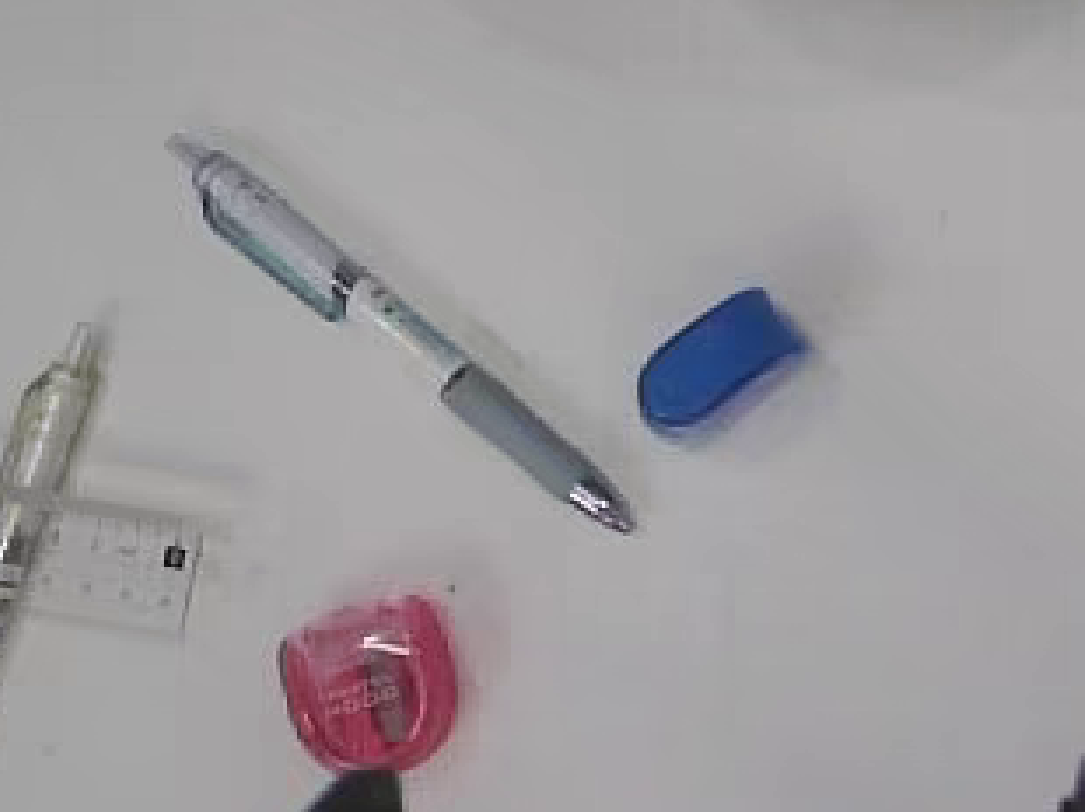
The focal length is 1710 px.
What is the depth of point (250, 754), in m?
0.418
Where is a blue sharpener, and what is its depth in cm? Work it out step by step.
Location: (708, 362)
Edge pixels: (640, 412), (778, 316)
Size in the image = √((778 - 640)² + (412 - 316)²) = 168 px
Physical size ≈ 3.8 cm
Distance from the camera = focal length × physical size / size in the image = 1710 × 3.8 / 168 = 38.7 cm
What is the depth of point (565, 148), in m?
0.420
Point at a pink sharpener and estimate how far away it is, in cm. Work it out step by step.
Location: (365, 666)
Edge pixels: (288, 709), (452, 672)
Size in the image = √((452 - 288)² + (709 - 672)²) = 168 px
Physical size ≈ 3.9 cm
Distance from the camera = focal length × physical size / size in the image = 1710 × 3.9 / 168 = 39.7 cm
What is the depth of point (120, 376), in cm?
42.9
